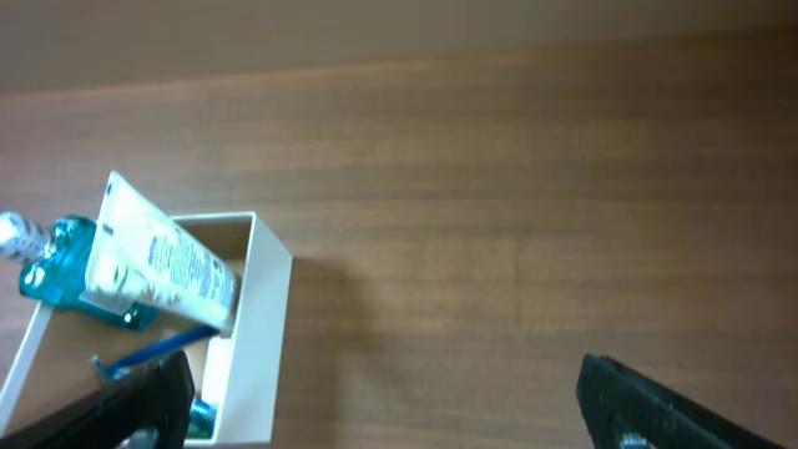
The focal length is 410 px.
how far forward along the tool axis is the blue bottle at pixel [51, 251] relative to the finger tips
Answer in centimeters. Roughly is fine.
21 centimeters

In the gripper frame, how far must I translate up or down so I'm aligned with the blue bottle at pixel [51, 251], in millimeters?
Down 82 millimeters

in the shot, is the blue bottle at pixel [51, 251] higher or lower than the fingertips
Higher

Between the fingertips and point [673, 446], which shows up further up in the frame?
The fingertips

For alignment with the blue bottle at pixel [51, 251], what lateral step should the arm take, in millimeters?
Left 276 millimeters

